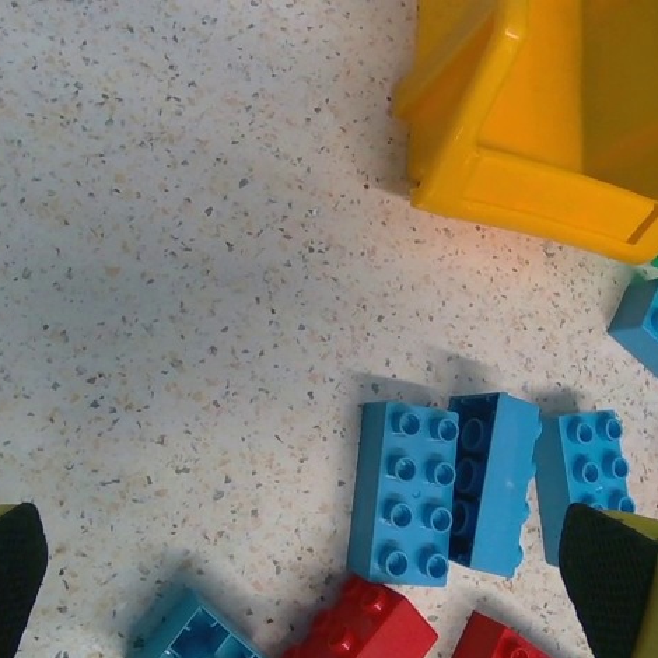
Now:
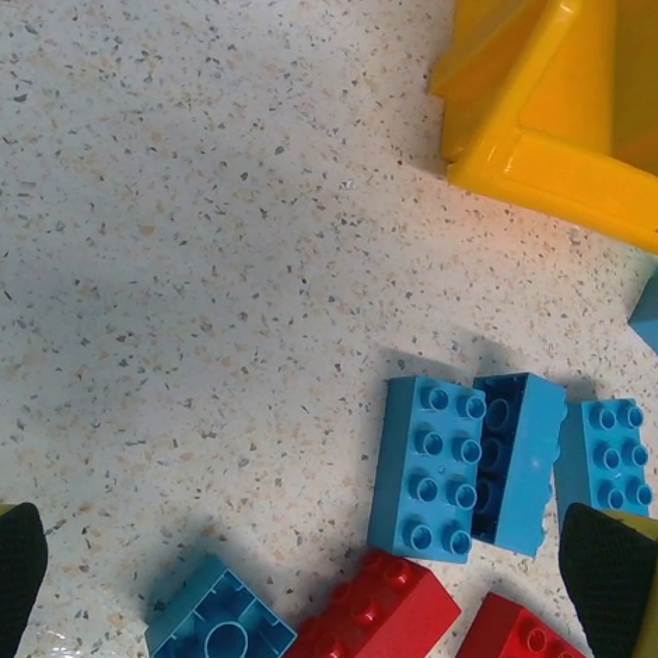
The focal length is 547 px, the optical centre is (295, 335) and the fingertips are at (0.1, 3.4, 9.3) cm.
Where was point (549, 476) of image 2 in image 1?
[527, 493]
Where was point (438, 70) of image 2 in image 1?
[400, 94]
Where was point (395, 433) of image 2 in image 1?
[369, 458]
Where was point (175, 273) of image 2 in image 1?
[143, 312]
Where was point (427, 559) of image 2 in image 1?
[405, 584]
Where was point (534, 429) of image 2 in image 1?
[507, 449]
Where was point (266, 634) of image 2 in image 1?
out of view
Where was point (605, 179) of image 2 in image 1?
[570, 195]
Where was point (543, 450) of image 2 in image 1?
[518, 469]
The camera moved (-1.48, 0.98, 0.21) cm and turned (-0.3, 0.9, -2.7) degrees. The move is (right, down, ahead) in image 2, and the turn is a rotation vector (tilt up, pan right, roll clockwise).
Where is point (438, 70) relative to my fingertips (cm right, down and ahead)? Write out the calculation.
In image 1: (400, 94)
Lens distortion: small
With the camera's turn undone = (400, 94) rotated by (0.3, -0.9, 2.7) degrees = (403, 96)
Parallax in x = 403 - 438 = -35 px
Pixels from centre = 403 - 295 = 108 px
Depth = (focal length * move right - pixels from centre * move ahead) / parallax = (547 * (-1.48) - 108 * 0.21) / (-35) = (-809.56 - 22.68) / (-35) = -832.24 / (-35) = 23.8 cm
Right of the camera = (x - centre x) * depth / focal length = (438 - 295) * 23.8 / 547 = 6.2 cm
Down from the camera = (y - centre y) * depth / focal length = (70 - 335) * 23.8 / 547 = -11.5 cm
Offset = (right, down, depth) - fingertips = (6.2, -11.5, 23.8) - (0.1, 3.4, 9.3) = (6.1, -14.9, 14.5) cm
Would the fingertips close on that exact spot? no
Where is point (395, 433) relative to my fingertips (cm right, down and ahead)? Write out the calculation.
In image 1: (369, 458)
Lens distortion: small
With the camera's turn undone = (369, 458) rotated by (0.3, -0.9, 2.7) degrees = (354, 458)
Parallax in x = 354 - 395 = -41 px
Pixels from centre = 354 - 295 = 59 px
Depth = (focal length * move right - pixels from centre * move ahead) / parallax = (547 * (-1.48) - 59 * 0.21) / (-41) = (-809.56 - 12.39) / (-41) = -821.95 / (-41) = 20.0 cm
Right of the camera = (x - centre x) * depth / focal length = (395 - 295) * 20.0 / 547 = 3.7 cm
Down from the camera = (y - centre y) * depth / focal length = (433 - 335) * 20.0 / 547 = 3.6 cm
Offset = (right, down, depth) - fingertips = (3.7, 3.6, 20.0) - (0.1, 3.4, 9.3) = (3.6, 0.2, 10.7) cm
Would the fingertips close on that exact spot? no
